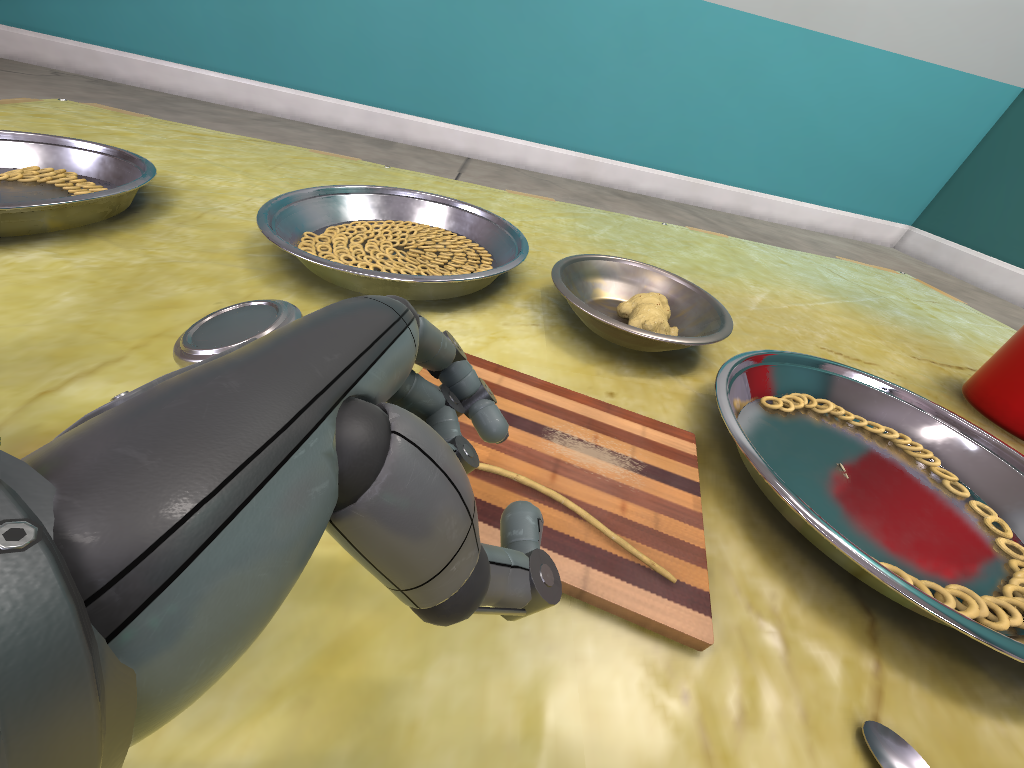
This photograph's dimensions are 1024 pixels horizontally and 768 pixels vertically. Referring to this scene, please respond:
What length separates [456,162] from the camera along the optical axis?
1.442m

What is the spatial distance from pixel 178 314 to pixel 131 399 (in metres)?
0.524

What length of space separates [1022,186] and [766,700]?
2210 millimetres

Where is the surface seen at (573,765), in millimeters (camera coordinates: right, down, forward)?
(35, 218, 217)

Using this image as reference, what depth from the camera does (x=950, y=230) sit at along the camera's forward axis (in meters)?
1.565

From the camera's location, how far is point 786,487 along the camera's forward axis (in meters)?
0.343

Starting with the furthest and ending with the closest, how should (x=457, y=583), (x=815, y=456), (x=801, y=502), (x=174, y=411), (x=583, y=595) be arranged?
(x=815, y=456), (x=801, y=502), (x=583, y=595), (x=457, y=583), (x=174, y=411)

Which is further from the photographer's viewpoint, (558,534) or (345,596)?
(558,534)

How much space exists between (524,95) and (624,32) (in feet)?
1.274

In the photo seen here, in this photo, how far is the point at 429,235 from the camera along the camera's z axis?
0.780 meters

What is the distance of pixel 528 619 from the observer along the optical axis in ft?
0.890

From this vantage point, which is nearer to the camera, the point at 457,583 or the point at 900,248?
the point at 457,583

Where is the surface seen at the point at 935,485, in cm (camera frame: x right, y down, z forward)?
(52.1, 12.5, 46.6)

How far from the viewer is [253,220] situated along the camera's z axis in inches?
27.36

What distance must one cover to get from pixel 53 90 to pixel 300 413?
6.475ft

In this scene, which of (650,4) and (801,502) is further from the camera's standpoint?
(650,4)

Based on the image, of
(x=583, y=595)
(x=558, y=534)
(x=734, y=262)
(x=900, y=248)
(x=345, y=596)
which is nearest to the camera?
(x=345, y=596)

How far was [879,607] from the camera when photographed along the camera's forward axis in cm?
32.9

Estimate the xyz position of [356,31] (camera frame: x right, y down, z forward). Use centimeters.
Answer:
(-54.8, -124.3, 133.5)

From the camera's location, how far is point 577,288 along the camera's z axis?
0.677 m

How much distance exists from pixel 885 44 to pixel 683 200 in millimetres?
762

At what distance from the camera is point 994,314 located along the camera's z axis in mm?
1176

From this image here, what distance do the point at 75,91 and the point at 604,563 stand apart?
2.027 meters
